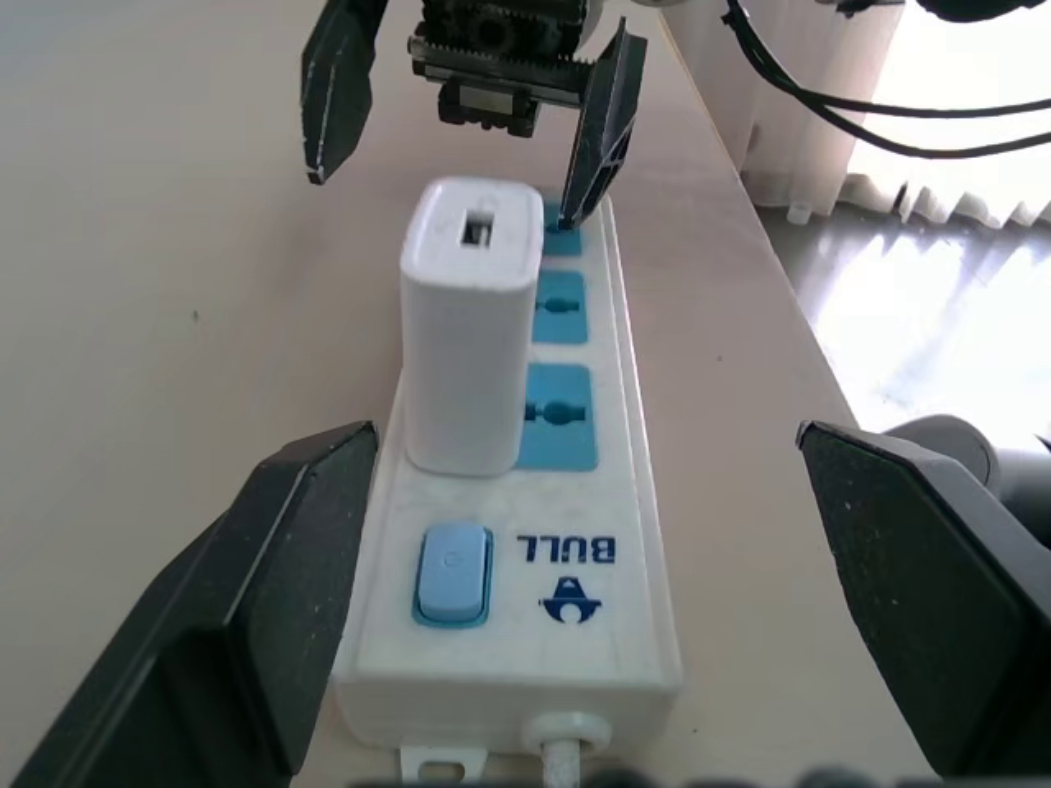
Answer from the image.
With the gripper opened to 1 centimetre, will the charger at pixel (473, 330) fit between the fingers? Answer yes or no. no
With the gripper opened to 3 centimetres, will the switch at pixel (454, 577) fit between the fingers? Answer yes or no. yes
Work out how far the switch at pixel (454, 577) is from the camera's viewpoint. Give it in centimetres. 11.5 centimetres
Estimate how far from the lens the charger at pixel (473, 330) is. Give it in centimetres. 11.1 centimetres
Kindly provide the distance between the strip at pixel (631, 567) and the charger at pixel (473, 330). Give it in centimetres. 5.3 centimetres
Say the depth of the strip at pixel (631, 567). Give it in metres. 0.120 metres
